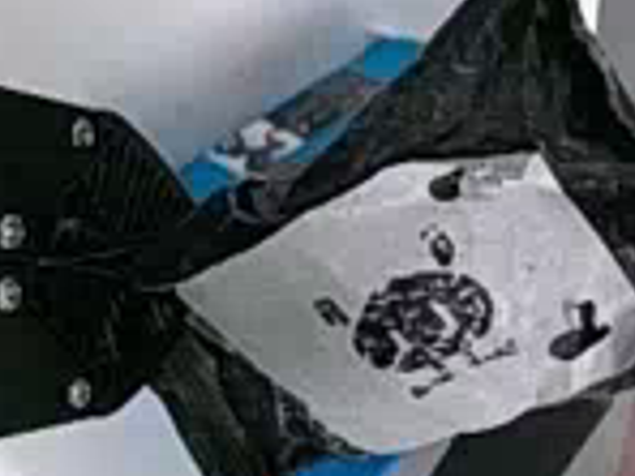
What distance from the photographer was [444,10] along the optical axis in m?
0.54

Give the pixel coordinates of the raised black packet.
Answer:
(499,62)

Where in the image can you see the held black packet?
(521, 246)

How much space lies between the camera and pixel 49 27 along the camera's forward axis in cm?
38.2

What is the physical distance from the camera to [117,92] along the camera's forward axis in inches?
16.46

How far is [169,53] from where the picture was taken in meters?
0.43

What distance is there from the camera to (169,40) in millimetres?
422

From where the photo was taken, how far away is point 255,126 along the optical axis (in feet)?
1.51
